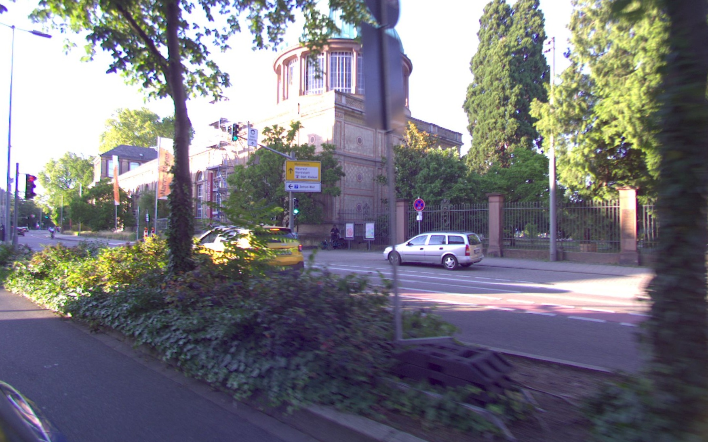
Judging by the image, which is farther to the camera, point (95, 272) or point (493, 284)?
point (493, 284)

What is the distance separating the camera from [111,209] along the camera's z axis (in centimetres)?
5784

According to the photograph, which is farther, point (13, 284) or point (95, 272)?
point (13, 284)

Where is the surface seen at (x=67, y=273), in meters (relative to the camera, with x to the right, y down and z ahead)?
(-5.52, 0.99, 7.79)

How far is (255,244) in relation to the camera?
7.36 meters

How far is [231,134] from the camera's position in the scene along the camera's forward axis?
3762 centimetres

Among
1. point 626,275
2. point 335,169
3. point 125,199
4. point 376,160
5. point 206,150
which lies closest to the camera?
point 626,275

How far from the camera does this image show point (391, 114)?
348 cm

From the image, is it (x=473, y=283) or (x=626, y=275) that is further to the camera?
(x=626, y=275)

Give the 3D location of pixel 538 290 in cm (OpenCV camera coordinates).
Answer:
(489, 180, 1074)

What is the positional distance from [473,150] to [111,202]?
51.5 metres

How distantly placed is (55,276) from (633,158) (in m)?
21.2

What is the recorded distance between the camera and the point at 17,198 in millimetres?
13487

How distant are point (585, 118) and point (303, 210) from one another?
1567 cm

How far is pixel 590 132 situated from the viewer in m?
16.8

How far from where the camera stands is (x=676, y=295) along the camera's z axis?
10.4m

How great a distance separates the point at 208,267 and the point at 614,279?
13.3m

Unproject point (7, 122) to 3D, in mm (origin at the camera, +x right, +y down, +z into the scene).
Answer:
(-12565, -3474, 14578)

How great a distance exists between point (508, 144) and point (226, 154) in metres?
33.6

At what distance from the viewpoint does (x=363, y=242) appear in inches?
1026

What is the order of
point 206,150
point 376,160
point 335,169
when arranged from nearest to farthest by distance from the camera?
point 335,169 < point 376,160 < point 206,150

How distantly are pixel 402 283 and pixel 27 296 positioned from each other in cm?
874

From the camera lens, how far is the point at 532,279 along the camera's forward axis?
45.0ft
